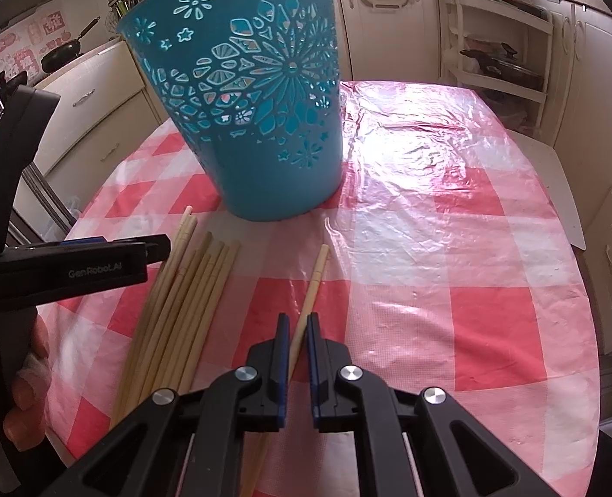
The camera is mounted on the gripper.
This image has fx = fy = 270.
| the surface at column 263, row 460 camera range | 90 millimeters |
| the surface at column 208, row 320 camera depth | 142 millimeters |
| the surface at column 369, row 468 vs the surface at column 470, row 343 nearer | The surface at column 369, row 468 |
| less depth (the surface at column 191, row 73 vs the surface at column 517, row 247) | The surface at column 191, row 73 |
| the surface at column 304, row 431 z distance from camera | 97 millimeters |
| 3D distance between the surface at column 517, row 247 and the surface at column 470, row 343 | 77 millimeters |
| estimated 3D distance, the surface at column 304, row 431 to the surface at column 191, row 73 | 168 millimeters |
